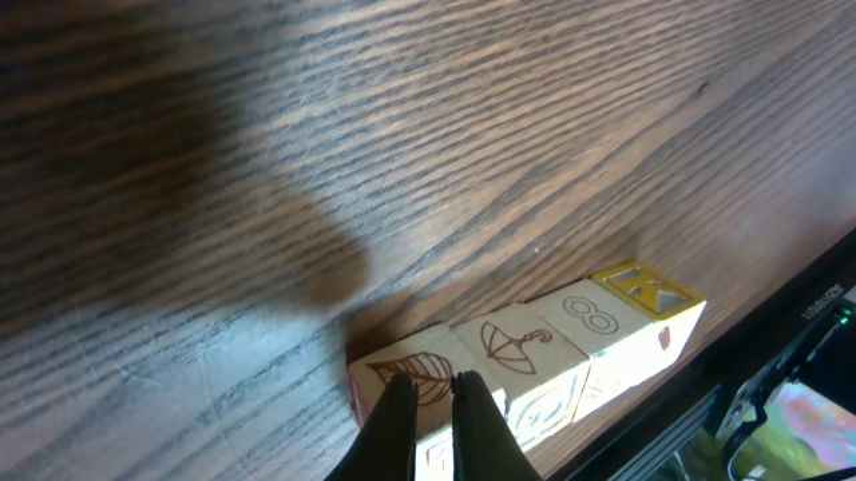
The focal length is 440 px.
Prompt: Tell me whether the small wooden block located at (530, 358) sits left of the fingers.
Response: no

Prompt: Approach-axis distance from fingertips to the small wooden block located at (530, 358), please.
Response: 1.0 in

